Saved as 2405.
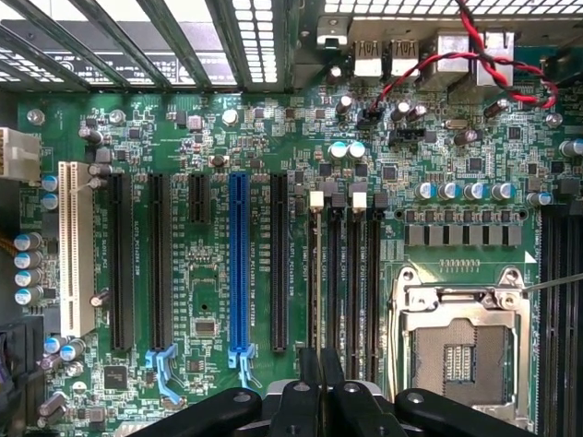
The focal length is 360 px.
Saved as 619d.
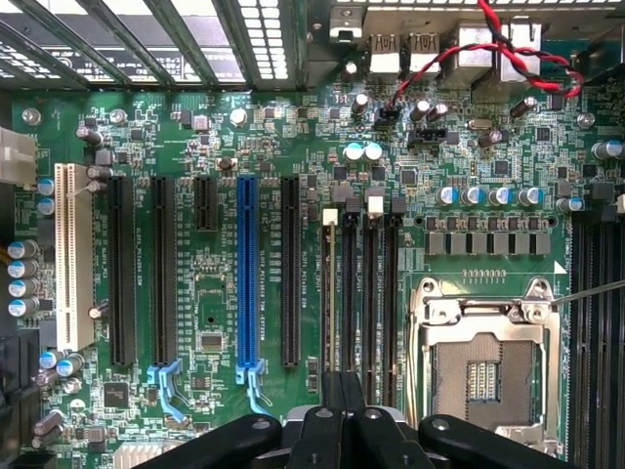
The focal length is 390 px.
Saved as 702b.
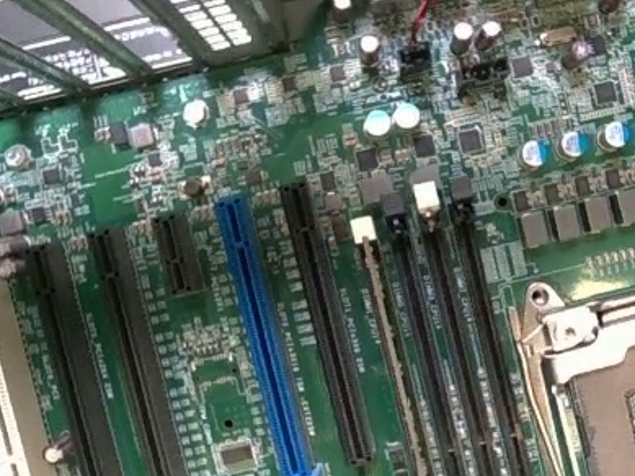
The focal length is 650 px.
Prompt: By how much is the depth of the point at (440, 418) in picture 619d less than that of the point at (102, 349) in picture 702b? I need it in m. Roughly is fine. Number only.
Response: 0.11

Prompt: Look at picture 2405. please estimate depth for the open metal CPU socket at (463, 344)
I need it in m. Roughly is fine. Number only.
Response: 0.19

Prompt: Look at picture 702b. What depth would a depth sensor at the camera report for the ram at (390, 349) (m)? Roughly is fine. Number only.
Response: 0.20

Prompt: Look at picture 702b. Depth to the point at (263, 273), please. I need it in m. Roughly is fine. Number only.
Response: 0.21

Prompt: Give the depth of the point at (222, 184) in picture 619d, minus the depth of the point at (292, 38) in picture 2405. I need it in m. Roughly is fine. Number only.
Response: 0.05

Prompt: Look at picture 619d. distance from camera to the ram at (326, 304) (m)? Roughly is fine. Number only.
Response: 0.19

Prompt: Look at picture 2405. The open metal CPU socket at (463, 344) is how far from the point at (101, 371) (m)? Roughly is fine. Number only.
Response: 0.19

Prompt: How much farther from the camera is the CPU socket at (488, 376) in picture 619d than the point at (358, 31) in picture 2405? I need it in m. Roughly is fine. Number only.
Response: 0.03

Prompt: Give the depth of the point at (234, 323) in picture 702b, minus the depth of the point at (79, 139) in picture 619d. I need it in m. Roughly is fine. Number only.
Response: 0.03

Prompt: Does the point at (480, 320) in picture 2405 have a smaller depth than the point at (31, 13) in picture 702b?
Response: no

